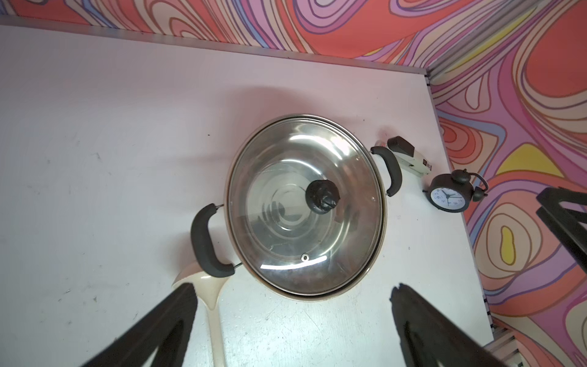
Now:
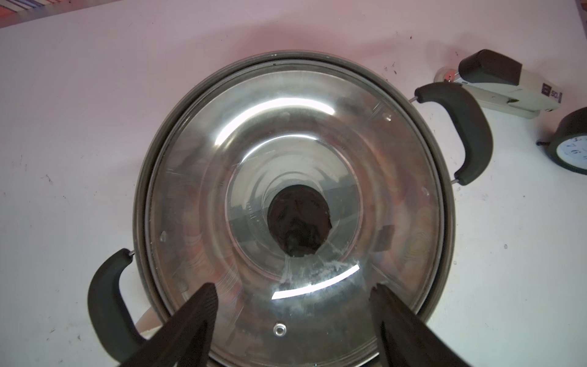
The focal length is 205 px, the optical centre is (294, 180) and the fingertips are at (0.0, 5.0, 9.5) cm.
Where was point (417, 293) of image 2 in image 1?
[367, 252]
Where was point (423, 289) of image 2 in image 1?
[370, 249]
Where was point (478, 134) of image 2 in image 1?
[396, 173]
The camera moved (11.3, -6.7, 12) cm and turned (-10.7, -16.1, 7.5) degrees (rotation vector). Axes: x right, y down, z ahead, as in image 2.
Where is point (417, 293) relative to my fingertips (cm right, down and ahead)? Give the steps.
Same point in image 1: (367, 252)
Lens distortion: small
Without the rotation = (367, 252) rotated by (10.7, 16.1, -7.5) degrees = (444, 204)
Shift in y = 204 - 293 = -89 px
Pixels from centre = 204 - 180 = 24 px
Depth = (focal length * move down - pixels from centre * move ahead) / shift = (205 * (-6.7) - 24 * 12) / (-89) = (-1373.5 - 288) / (-89) = -1661.5 / (-89) = 18.7 cm
Right of the camera ~ 11.2 cm
Down from the camera ~ 9.7 cm
From the fingertips = (right, down, depth) - fingertips = (11.2, 9.7, 18.7) - (0.0, 5.0, 9.5) = (11.2, 4.7, 9.2) cm
Between the fingers? no
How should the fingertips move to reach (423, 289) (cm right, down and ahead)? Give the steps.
Same point in image 1: (370, 249)
Lens distortion: small
Without the rotation = (370, 249) rotated by (10.7, 16.1, -7.5) degrees = (447, 200)
Shift in y = 200 - 289 = -89 px
Pixels from centre = 200 - 180 = 20 px
Depth = (focal length * move down - pixels from centre * move ahead) / shift = (205 * (-6.7) - 20 * 12) / (-89) = (-1373.5 - 240) / (-89) = -1613.5 / (-89) = 18.1 cm
Right of the camera ~ 11.3 cm
Down from the camera ~ 9.0 cm
From the fingertips = (right, down, depth) - fingertips = (11.3, 9.0, 18.1) - (0.0, 5.0, 9.5) = (11.3, 4.0, 8.6) cm
Between the fingers? no
